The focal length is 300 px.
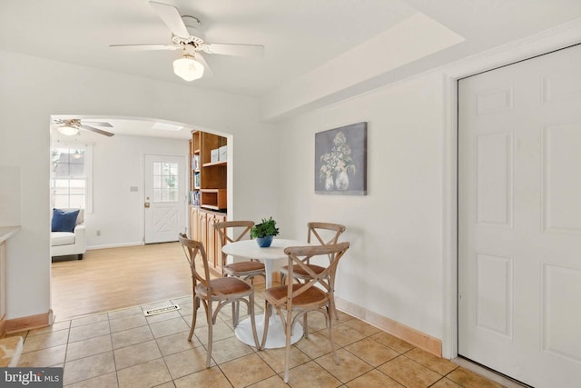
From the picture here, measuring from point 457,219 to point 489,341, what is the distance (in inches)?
34.4

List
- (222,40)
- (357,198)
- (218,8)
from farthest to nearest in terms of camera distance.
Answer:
(357,198) > (222,40) > (218,8)

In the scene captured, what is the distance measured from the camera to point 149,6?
203 cm

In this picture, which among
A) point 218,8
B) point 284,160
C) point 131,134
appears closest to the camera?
point 218,8

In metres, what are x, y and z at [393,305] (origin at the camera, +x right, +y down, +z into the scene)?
(0.91, 0.99, 2.67)

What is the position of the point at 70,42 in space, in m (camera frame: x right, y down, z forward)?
(-1.84, -1.26, 2.51)

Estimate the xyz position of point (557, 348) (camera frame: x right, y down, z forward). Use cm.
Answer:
(162, 94, 183)

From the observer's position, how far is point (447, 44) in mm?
1984

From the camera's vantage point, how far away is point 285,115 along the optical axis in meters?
3.80

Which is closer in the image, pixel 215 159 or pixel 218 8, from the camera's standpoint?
pixel 218 8

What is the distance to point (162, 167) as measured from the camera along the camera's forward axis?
702cm

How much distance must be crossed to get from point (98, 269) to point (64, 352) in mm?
2687

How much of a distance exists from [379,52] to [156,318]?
3165mm

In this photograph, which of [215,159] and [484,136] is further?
[215,159]

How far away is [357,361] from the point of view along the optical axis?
2.24 m

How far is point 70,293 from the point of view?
11.9 feet

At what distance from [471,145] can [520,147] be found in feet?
1.00

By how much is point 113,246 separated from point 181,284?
3383 millimetres

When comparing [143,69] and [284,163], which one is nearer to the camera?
[143,69]

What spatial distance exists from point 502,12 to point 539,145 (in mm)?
841

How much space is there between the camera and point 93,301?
134 inches

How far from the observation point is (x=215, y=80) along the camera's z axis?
3391 millimetres

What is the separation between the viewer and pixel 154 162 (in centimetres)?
691
